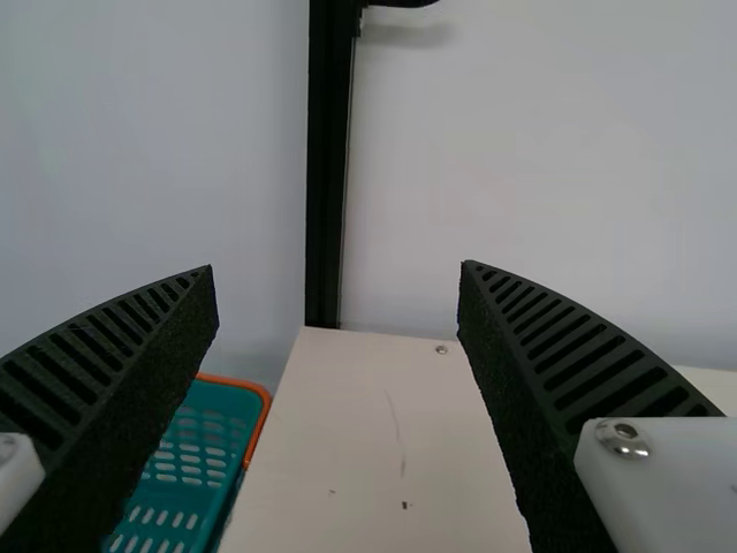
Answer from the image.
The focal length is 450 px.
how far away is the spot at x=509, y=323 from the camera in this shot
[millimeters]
103
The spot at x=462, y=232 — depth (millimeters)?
531
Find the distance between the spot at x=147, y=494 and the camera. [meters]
0.564
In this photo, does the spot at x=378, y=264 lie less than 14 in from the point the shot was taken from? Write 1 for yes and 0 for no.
0
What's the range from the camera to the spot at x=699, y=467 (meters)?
0.062
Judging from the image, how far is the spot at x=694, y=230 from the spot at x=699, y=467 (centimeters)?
56.7
